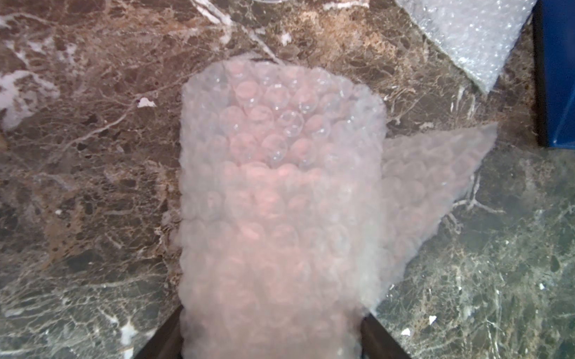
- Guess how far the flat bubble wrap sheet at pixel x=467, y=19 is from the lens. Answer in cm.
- 22.1 cm
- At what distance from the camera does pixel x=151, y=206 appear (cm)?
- 13.1 cm
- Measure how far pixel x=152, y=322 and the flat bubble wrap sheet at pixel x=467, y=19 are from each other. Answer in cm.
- 32.6 cm
